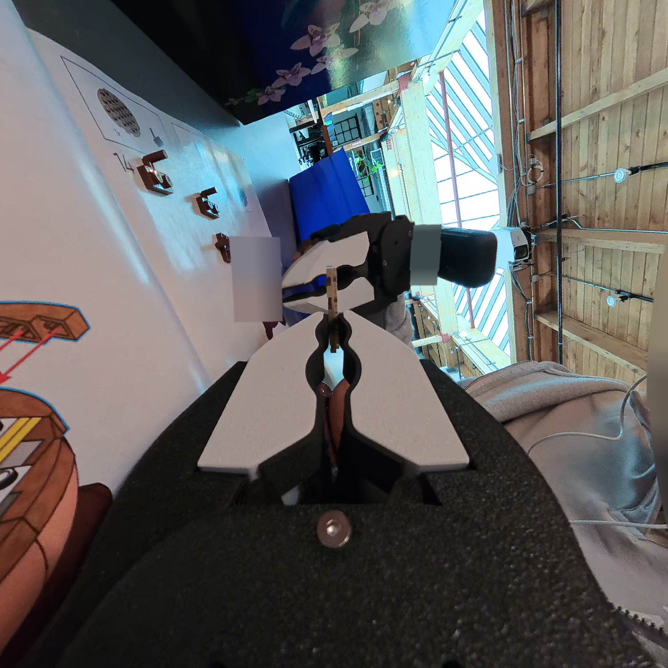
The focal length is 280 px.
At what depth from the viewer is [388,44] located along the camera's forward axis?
0.22 metres

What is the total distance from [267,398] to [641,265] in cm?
414.7

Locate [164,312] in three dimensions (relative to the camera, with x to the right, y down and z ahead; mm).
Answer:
(-63, -8, 104)

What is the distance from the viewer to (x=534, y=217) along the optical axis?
384.0cm

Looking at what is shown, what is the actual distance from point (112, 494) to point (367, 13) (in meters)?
0.28

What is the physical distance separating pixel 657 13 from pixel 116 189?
4143 mm

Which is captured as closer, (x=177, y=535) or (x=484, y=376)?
(x=177, y=535)

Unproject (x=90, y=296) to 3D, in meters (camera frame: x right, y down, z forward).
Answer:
(-0.065, -0.010, 0.075)

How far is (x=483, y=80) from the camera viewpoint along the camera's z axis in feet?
14.46

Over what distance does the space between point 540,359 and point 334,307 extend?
529.8 centimetres

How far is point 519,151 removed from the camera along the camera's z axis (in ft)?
11.74

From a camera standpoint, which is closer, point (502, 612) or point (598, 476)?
point (502, 612)

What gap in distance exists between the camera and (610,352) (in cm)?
304.4

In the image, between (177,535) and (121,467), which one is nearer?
(177,535)

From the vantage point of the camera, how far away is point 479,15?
4210 mm

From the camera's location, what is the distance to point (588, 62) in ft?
9.29

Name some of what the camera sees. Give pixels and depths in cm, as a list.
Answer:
- round tan studded plate (332,289): 14.0 cm

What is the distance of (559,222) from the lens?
10.405 ft
